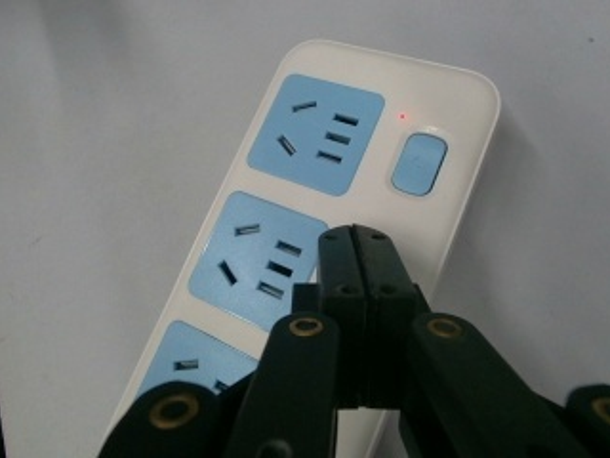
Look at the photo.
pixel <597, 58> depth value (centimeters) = 14
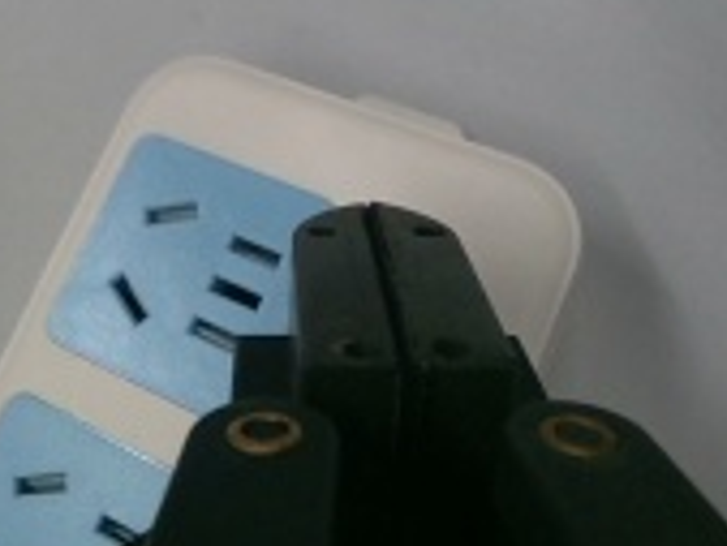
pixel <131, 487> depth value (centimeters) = 13
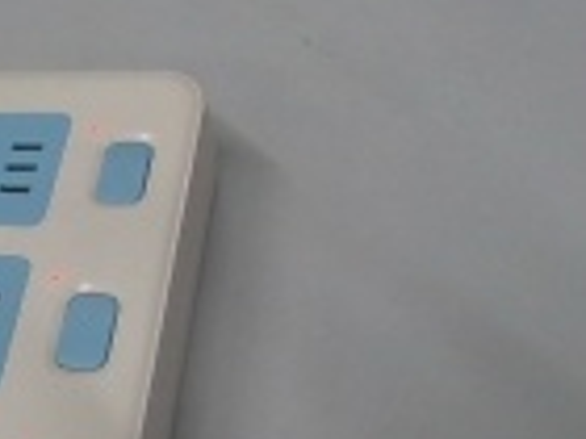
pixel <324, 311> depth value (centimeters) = 22
